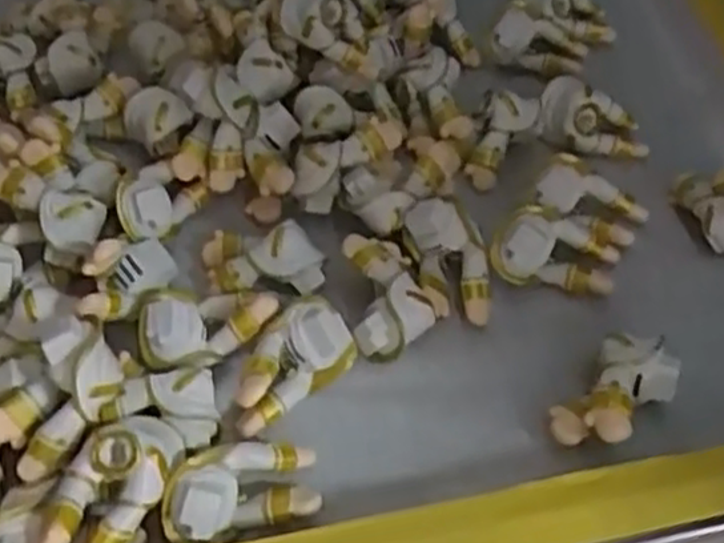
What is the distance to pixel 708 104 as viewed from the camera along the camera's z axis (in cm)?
26.2

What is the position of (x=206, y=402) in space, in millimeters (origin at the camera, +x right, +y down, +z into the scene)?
(-32, 27, 188)

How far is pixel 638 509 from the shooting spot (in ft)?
0.57

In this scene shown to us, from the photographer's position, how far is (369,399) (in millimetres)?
205

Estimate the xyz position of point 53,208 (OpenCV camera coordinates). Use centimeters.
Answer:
(-7.1, -1.5, 20.4)

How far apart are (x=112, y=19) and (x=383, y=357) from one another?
5.18 inches

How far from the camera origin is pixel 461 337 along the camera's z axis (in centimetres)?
21.5

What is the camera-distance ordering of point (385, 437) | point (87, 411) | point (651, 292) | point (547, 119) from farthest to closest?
point (547, 119) → point (651, 292) → point (385, 437) → point (87, 411)

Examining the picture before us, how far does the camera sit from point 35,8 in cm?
25.8

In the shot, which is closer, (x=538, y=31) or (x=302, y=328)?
(x=302, y=328)

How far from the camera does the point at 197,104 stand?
22.1 cm

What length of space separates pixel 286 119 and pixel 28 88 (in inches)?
2.95

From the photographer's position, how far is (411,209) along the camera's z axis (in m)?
0.22

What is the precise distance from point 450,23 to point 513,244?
3.41 inches

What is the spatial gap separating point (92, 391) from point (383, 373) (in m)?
0.07

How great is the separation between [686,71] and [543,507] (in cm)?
16.0

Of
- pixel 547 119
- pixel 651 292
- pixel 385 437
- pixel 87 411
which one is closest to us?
pixel 87 411

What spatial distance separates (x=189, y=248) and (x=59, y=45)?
0.07 m

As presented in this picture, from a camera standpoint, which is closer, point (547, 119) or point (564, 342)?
point (564, 342)

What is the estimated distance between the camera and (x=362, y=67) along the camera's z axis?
0.788 ft

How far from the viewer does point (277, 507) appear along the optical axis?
0.18 m

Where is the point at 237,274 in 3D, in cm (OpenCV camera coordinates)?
(-2.9, 0.1, 21.1)

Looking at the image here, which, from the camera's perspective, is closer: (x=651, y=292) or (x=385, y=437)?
(x=385, y=437)
